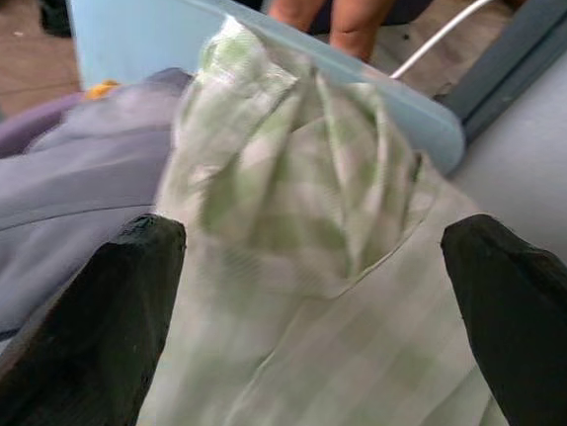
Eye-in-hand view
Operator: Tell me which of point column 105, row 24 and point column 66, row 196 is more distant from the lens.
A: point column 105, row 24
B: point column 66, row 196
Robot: A: point column 105, row 24
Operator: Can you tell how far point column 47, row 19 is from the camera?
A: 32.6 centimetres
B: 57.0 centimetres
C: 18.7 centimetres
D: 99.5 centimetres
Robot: D: 99.5 centimetres
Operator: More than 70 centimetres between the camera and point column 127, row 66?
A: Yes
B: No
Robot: B: No
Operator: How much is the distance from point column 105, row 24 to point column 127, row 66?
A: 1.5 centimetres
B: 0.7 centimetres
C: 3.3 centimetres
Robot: C: 3.3 centimetres
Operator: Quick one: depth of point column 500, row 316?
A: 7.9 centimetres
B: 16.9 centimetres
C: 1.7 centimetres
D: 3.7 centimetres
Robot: A: 7.9 centimetres
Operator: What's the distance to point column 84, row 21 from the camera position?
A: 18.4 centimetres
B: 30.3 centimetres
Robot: B: 30.3 centimetres
